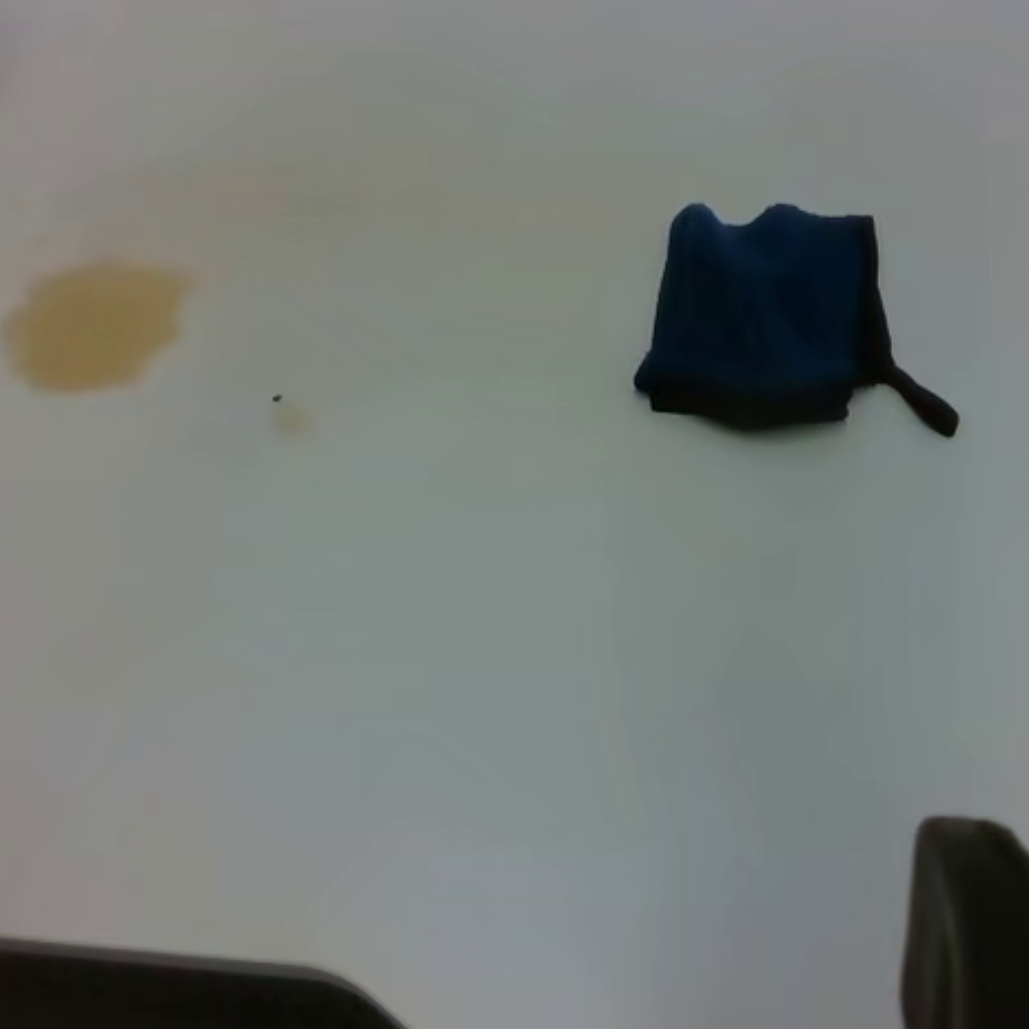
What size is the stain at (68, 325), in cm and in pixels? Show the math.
Real size: about 7.9 cm
Edges: (5, 325), (178, 325)
Size in the image = 178 - 5 = 173 px
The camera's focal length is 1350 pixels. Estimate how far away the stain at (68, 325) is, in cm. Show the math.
Depth = focal length * real size / size in the image = 1350 * 7.9 / 173 = 61.6 cm
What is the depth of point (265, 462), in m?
0.58
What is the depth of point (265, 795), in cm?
49.6
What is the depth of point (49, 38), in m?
0.74
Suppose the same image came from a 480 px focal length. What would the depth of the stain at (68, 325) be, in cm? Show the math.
Depth = focal length * real size / size in the image = 480 * 7.9 / 173 = 21.9 cm
